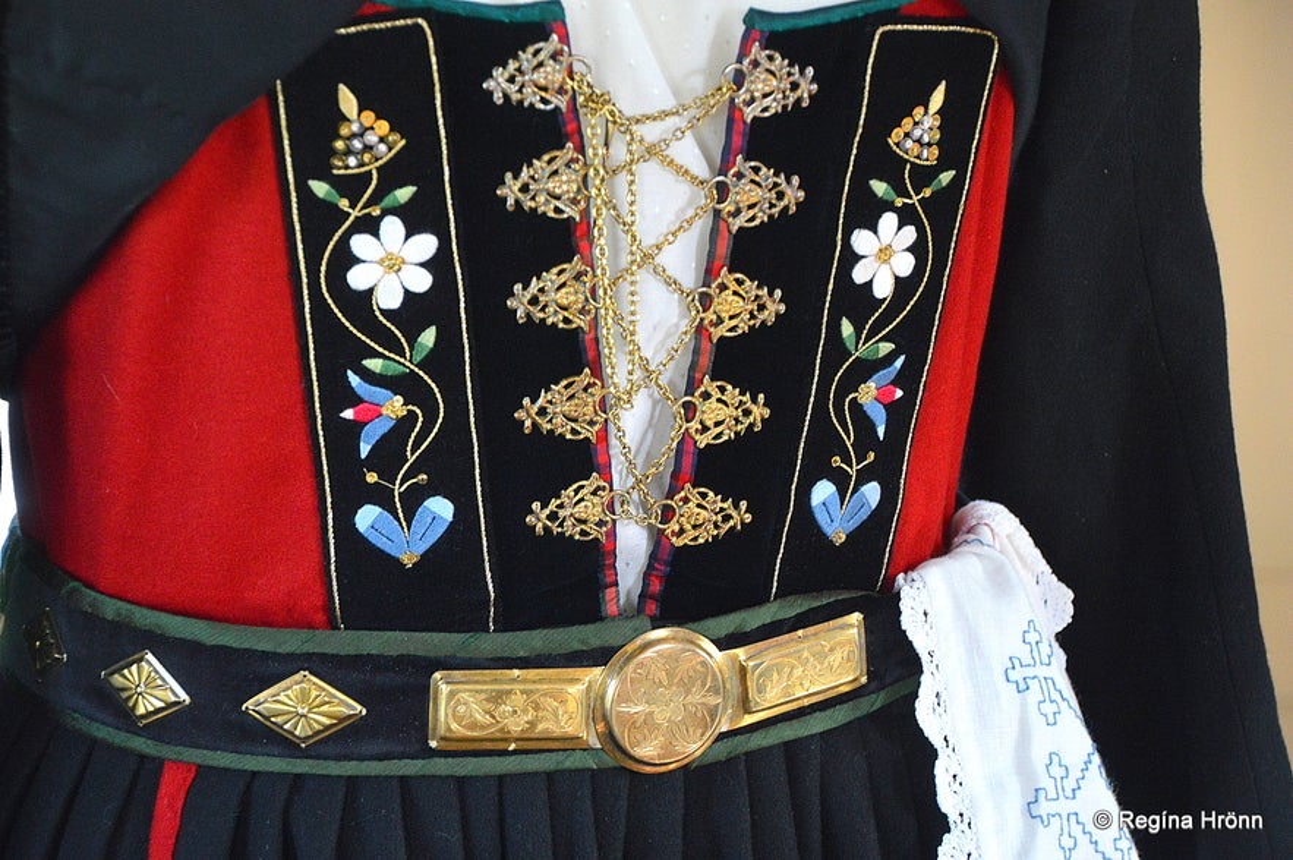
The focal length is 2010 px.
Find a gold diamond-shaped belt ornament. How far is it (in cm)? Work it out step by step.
Location: (303, 708)
Opposite edges: (243, 705), (366, 712)
Size in pixels = sqrt((366 - 243)^2 + (712 - 705)^2) = 123 px
True size: about 4.4 cm
Depth = focal length * true size / size in pixels = 2010 * 4.4 / 123 = 71.9 cm
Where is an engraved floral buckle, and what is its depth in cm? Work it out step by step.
Location: (647, 696)
Opposite edges: (432, 727), (863, 665)
Size in pixels = sqrt((863 - 432)^2 + (727 - 665)^2) = 435 px
True size: about 16.2 cm
Depth = focal length * true size / size in pixels = 2010 * 16.2 / 435 = 74.9 cm
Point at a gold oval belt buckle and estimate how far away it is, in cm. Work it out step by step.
Location: (662, 701)
Opposite edges: (611, 756), (713, 643)
Size in pixels = sqrt((713 - 611)^2 + (756 - 643)^2) = 152 px
True size: about 5.7 cm
Depth = focal length * true size / size in pixels = 2010 * 5.7 / 152 = 75.4 cm
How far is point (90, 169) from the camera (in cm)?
66.3
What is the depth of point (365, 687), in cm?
72.5
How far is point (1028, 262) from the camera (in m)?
0.87
